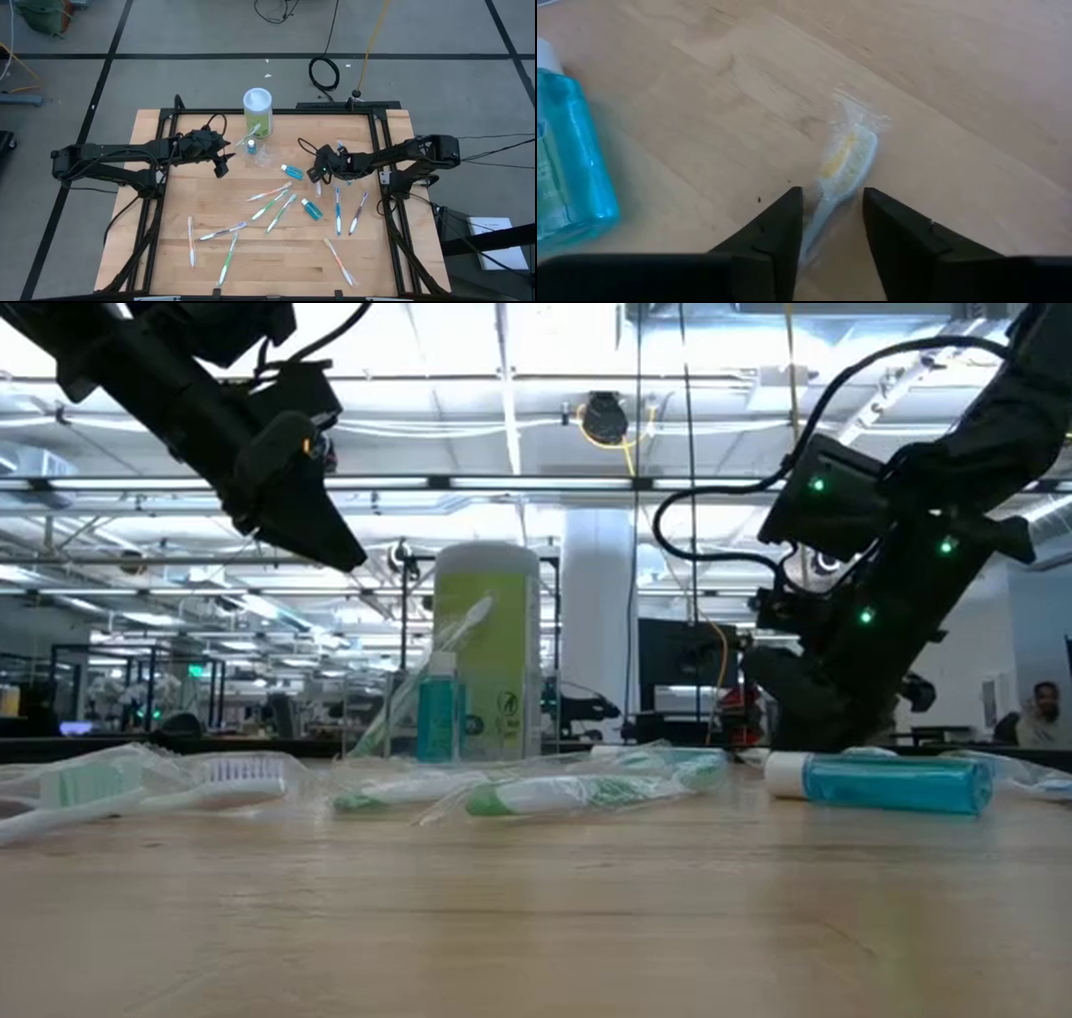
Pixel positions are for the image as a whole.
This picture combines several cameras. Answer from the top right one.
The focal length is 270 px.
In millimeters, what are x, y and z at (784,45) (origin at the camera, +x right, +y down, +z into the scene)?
(-10, -49, 125)

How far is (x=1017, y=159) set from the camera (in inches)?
4.44

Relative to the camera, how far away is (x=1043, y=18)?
13.4 cm

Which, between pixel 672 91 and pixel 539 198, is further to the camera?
pixel 672 91

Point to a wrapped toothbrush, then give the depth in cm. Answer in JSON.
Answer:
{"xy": [842, 163], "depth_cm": 11.0}

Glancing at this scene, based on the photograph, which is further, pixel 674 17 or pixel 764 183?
pixel 674 17

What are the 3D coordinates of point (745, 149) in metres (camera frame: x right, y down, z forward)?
(-0.025, -0.001, 0.110)

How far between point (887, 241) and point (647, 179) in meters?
0.088

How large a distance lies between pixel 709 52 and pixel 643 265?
4.29 inches

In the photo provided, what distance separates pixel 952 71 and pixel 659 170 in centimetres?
13.3

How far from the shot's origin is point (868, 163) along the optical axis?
4.34 inches

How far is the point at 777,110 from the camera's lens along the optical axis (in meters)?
0.116

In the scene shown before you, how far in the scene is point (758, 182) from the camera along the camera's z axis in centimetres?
10.7

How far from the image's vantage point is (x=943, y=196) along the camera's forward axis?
0.107 meters

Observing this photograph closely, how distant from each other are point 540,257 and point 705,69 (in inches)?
3.63

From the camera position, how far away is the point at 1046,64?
0.127 m

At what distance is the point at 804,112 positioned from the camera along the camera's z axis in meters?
0.116

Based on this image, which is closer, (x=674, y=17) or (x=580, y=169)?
(x=580, y=169)
